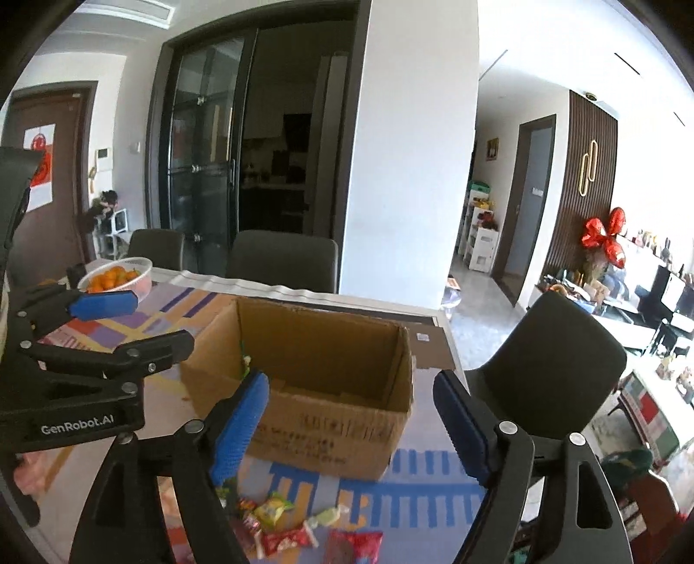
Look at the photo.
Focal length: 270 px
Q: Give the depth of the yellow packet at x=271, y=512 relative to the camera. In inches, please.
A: 8.3 in
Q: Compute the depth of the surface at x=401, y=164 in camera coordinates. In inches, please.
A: 46.7 in
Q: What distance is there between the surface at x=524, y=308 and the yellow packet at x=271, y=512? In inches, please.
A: 106.0 in
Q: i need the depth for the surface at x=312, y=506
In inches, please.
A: 9.3 in
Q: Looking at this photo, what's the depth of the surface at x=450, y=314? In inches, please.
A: 77.5 in
